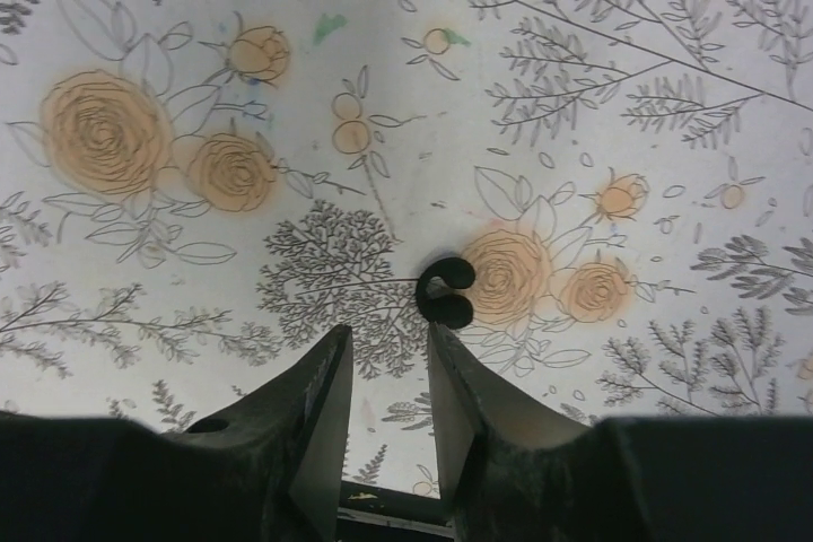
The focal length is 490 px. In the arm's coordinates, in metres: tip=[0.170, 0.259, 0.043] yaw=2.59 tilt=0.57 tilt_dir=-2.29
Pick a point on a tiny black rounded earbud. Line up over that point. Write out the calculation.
Tiny black rounded earbud: at (445, 309)
Where the gripper would land: (379, 292)
Gap right in the picture ≈ 0.025 m
Gap up in the picture ≈ -0.006 m
Picture right, in the arm's axes = (cos(yaw), sin(yaw)) = (cos(2.59), sin(2.59)) = (-0.852, 0.524)
Picture up, in the arm's axes = (-sin(yaw), cos(yaw)) = (-0.524, -0.852)
Move = gap right × picture right + gap up × picture up = 0.025 × (-0.852, 0.524) + (-0.006) × (-0.524, -0.852) = (-0.018, 0.018) m
Target = tip + move = (0.170, 0.259) + (-0.018, 0.018) = (0.152, 0.277) m
Distance to move = √((-0.018)² + 0.018²) = 0.025 m
Lined up to begin with (within 0.02 m)? 0.025 ≥ 0.02, so no
